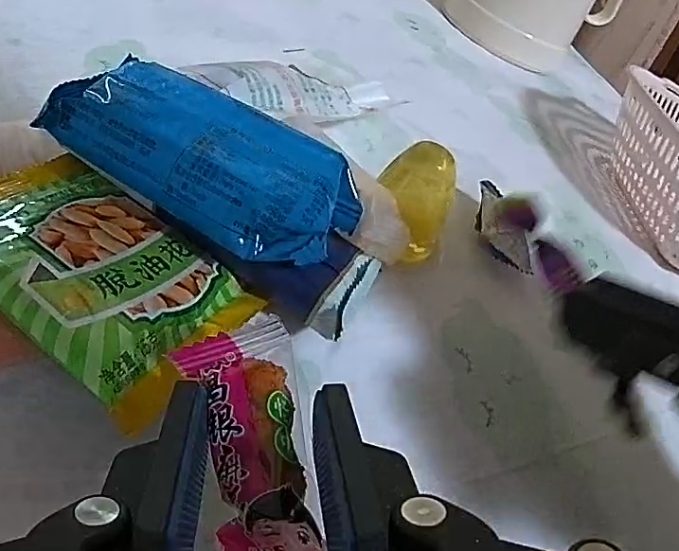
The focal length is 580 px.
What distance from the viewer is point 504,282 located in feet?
0.814

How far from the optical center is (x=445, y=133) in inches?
12.58

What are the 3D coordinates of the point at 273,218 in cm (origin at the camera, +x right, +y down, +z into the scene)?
(-1.7, -1.5, 15.2)

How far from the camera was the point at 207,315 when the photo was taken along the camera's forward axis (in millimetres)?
159

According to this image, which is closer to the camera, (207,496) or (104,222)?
(207,496)

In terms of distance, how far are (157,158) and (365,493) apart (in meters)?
0.107

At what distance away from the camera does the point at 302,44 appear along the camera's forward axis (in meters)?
0.330

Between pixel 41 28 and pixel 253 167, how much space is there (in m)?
0.178

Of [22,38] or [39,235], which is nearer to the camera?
[39,235]

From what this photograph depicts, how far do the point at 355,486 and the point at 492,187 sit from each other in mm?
204

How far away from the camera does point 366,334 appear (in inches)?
7.79

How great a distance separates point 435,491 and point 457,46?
14.58 inches

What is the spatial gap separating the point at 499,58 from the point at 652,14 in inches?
37.46

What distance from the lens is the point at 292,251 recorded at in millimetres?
154

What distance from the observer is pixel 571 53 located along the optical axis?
58.3 centimetres

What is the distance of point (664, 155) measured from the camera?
0.305 m

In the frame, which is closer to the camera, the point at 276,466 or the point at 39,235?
the point at 276,466

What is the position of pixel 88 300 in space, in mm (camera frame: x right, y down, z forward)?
(-62, 7, 135)

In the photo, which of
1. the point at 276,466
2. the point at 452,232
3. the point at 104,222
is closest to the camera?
the point at 276,466

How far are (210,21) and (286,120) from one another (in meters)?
0.127

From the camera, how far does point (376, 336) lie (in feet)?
0.652

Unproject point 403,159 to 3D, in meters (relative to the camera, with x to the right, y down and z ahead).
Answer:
(0.025, -0.044, 0.219)

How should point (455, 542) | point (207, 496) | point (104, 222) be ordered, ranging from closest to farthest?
point (455, 542), point (207, 496), point (104, 222)
